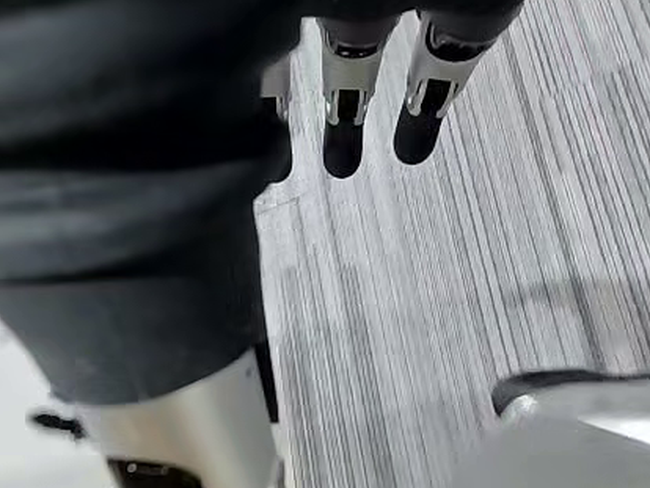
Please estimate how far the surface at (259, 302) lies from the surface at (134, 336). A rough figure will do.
Approximately 0.02m.
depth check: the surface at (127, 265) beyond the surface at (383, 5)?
No.
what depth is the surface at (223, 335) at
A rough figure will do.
Approximately 0.06m.
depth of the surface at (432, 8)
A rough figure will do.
Approximately 0.08m.
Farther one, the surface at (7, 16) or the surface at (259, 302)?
The surface at (259, 302).
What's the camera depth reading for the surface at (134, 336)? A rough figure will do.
Approximately 0.06m.
